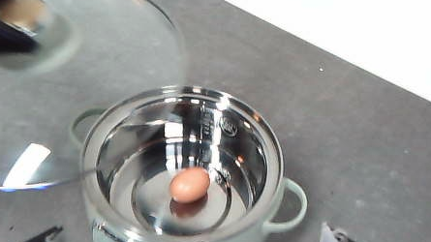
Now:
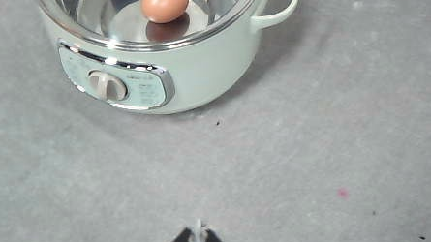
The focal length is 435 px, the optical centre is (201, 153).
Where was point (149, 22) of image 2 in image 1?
[172, 200]
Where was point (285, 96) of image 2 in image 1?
out of view
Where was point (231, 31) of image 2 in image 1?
[245, 235]
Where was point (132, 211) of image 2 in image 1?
out of view
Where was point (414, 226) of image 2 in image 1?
out of view
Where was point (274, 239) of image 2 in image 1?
out of view
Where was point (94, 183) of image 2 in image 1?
out of view
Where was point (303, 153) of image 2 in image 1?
out of view
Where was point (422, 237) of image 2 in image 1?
out of view
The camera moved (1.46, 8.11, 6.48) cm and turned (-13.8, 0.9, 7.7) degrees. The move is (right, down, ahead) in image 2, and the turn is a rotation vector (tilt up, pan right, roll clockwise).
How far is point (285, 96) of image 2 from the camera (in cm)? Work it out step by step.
Same point in image 1: out of view, so can't triangulate
Depth ~ 52.1 cm
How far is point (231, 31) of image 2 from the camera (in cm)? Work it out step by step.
Same point in image 1: (245, 235)
Lens distortion: small
Corrected for the turn = (245, 235) rotated by (13.8, -0.9, -7.7) degrees = (241, 123)
Parallax in y = 123 - 31 = 92 px
Pixels from centre = 123 - 153 = -30 px
Depth = (focal length * move down - pixels from centre * move ahead) / parallax = (435 * 8.11 - (-30) * 6.48) / 92 = (3527.85 - (-194.4)) / 92 = 3722.25 / 92 = 40.5 cm
